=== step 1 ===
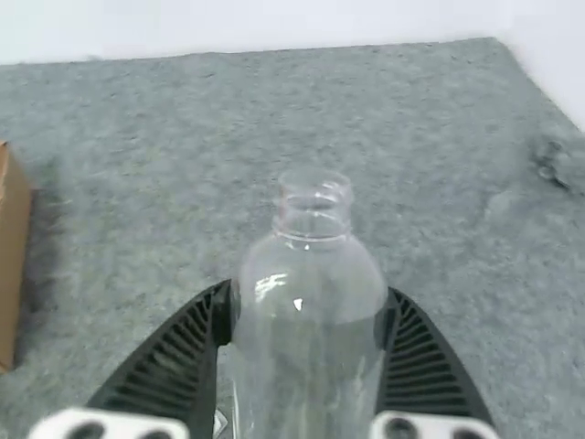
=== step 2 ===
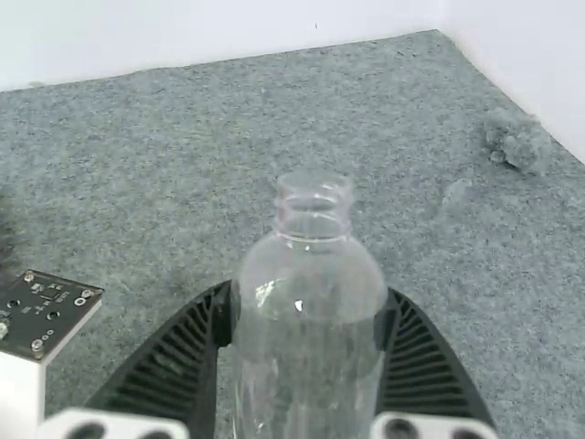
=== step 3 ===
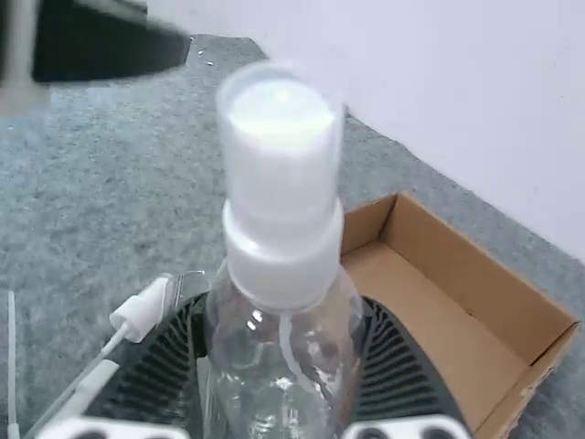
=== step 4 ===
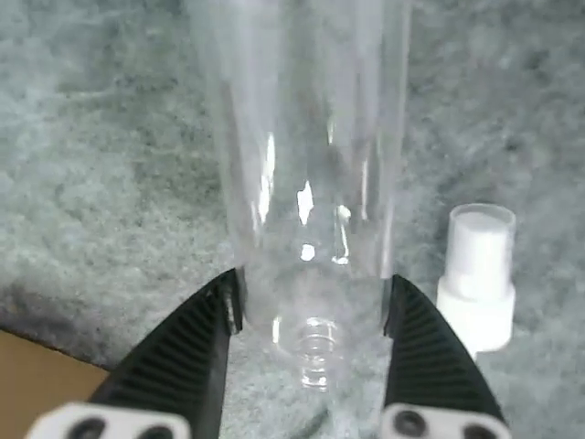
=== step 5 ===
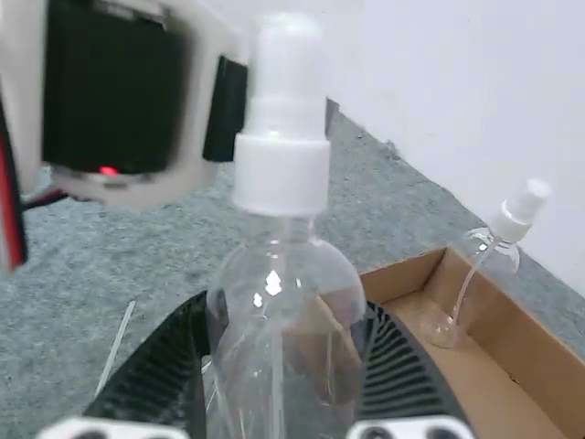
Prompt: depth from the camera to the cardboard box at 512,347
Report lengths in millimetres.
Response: about 304 millimetres

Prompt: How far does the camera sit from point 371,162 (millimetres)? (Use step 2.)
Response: about 407 millimetres

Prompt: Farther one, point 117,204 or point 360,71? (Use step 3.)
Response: point 360,71

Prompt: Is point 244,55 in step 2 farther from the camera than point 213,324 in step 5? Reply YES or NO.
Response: YES

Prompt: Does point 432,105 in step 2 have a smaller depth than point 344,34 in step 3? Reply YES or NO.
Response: YES

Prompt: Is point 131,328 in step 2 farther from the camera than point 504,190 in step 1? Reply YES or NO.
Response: NO

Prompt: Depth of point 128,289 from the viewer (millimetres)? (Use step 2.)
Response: about 309 millimetres

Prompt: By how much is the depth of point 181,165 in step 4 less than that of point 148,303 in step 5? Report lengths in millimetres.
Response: 142 millimetres

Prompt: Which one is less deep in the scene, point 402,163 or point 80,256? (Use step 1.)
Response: point 80,256

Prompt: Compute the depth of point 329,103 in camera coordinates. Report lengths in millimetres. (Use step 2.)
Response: about 459 millimetres

